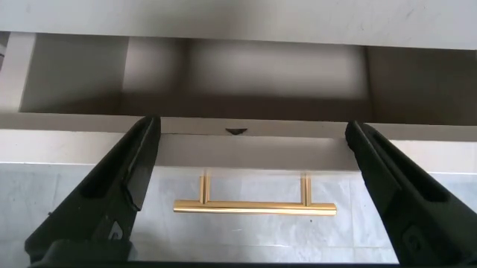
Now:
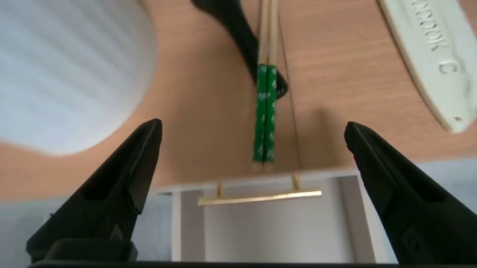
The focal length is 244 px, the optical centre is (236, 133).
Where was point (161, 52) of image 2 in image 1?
out of view
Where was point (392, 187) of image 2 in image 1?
on the gripper
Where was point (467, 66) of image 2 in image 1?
out of view
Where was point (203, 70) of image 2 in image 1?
out of view
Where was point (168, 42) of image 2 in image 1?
out of view
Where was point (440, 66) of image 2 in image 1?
out of view
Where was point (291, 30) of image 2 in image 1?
out of view
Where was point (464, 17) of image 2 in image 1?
out of view
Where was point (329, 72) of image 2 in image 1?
out of view
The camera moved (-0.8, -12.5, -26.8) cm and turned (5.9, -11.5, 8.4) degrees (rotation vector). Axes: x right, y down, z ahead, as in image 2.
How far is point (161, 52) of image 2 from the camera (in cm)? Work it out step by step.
Same point in image 1: out of view, so can't triangulate
Depth by eye ≈ 22.5 cm
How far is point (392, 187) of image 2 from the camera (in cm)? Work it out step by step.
Same point in image 1: it moves with the camera, so can't triangulate
Depth by eye ≈ 8.8 cm
